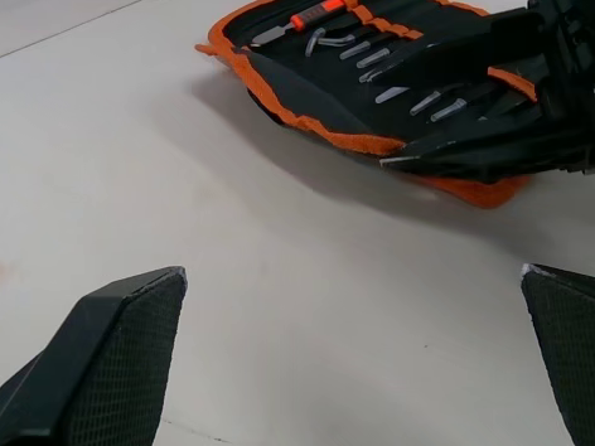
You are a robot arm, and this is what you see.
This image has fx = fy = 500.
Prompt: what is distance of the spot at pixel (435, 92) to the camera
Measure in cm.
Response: 25.0

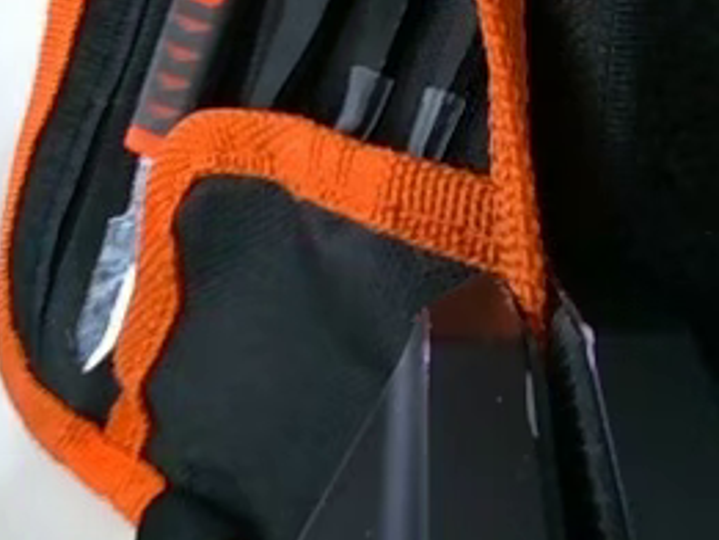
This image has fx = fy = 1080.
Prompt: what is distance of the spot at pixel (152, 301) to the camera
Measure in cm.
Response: 14.9

